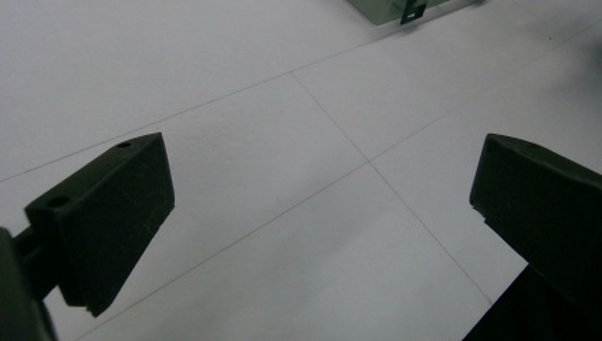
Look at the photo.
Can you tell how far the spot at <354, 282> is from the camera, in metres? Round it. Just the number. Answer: 0.17
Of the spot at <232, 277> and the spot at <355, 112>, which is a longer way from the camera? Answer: spot at <355, 112>
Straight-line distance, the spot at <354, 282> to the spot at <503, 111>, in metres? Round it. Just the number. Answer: 0.20
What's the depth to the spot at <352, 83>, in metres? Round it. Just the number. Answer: 0.24
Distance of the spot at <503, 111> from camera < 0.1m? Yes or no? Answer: no
